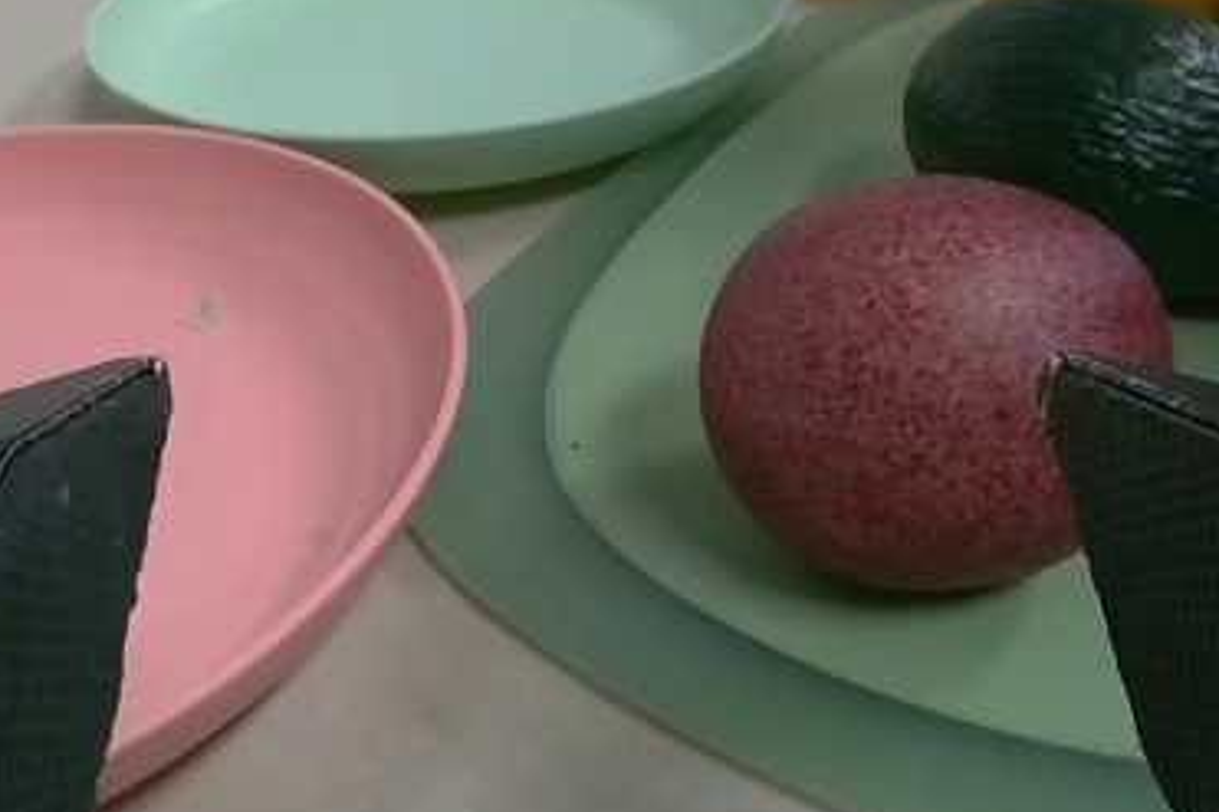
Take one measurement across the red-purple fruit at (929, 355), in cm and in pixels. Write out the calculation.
Real size ≈ 5.7 cm
Edges: (824, 567), (1014, 188)
Apparent size = √((1014 - 824)² + (567 - 188)²) = 424 px
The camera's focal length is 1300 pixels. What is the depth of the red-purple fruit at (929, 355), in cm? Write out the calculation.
Depth = focal length × real size / apparent size = 1300 × 5.7 / 424 = 17.5 cm
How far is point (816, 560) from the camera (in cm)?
17.7
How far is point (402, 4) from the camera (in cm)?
39.0
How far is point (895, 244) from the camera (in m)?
0.17
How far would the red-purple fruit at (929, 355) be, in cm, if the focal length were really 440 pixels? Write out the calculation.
Depth = focal length × real size / apparent size = 440 × 5.7 / 424 = 5.9 cm
